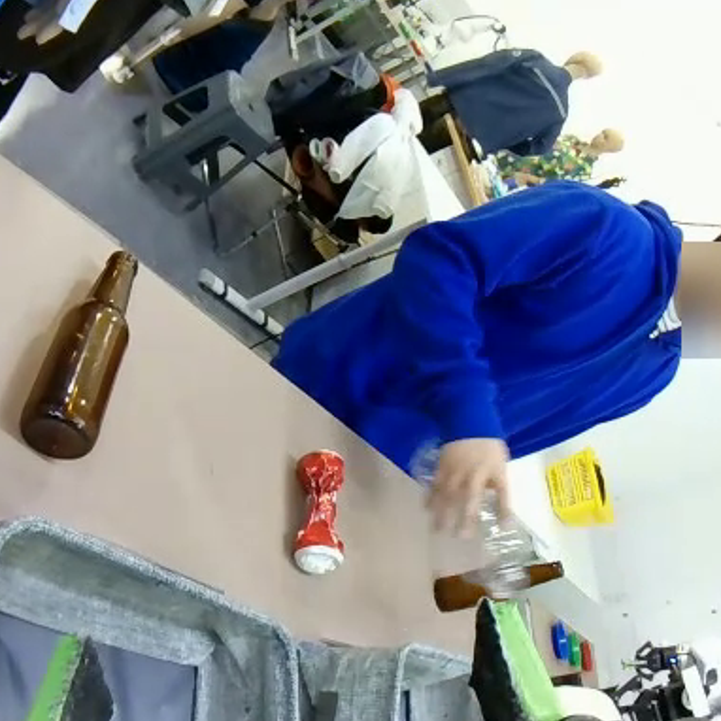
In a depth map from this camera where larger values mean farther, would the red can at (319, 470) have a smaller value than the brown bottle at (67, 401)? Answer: no
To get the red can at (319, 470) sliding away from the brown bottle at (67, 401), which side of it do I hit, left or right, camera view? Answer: left
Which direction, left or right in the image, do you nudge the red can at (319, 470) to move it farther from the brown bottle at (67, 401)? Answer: right
